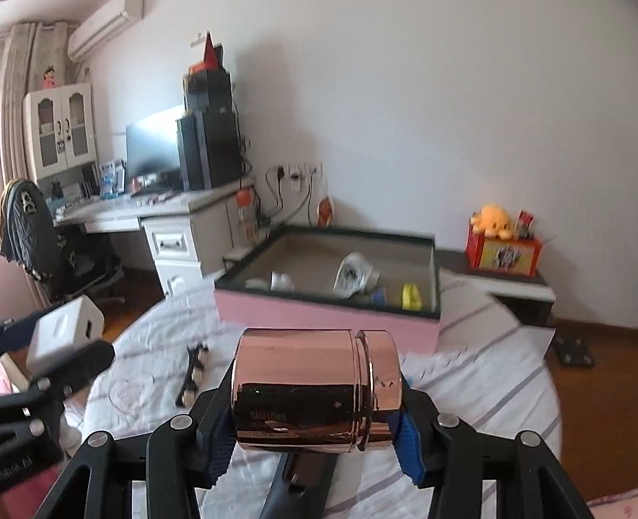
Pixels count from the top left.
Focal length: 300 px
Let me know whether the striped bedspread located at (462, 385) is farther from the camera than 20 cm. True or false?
True

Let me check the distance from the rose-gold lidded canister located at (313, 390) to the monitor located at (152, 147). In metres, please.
1.803 m

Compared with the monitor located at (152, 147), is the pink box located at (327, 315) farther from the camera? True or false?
False

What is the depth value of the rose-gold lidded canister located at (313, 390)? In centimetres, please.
7.9 cm

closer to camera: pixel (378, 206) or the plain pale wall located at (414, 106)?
The plain pale wall located at (414, 106)

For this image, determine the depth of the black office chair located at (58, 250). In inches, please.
46.6 in

